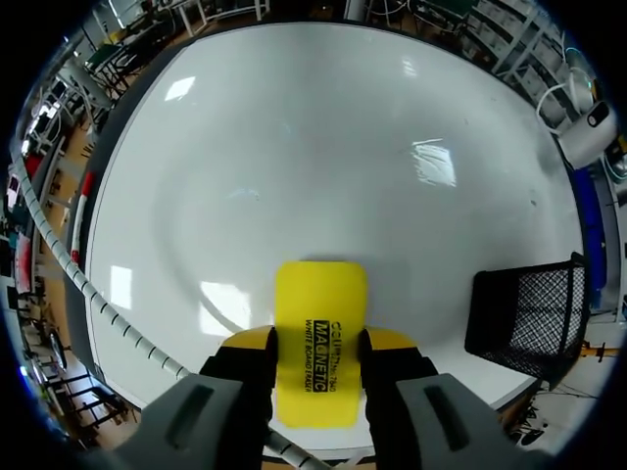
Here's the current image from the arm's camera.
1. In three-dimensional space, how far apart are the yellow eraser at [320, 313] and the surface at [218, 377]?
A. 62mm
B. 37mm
A.
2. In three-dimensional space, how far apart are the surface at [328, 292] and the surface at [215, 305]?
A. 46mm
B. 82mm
B.
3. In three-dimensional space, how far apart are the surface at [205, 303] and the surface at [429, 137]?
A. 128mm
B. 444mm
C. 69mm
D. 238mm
D.
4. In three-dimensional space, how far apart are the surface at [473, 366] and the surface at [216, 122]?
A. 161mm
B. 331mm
B.
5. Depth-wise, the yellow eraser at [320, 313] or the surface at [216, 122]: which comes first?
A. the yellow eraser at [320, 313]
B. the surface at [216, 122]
A.
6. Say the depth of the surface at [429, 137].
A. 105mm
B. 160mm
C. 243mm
B.
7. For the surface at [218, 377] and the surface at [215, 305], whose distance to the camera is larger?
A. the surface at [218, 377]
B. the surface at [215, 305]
B.
